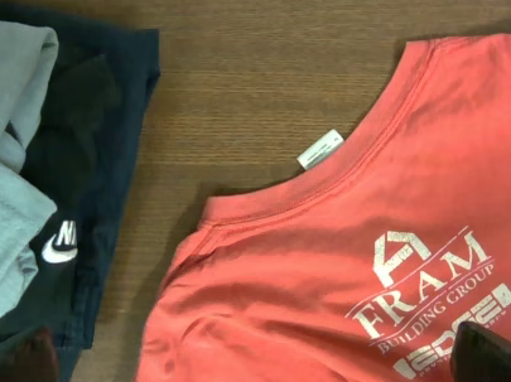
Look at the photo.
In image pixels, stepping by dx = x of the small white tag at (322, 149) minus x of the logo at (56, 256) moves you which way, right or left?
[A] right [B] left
[A] right
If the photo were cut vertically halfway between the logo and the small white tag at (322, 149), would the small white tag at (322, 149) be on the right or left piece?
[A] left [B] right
[B] right
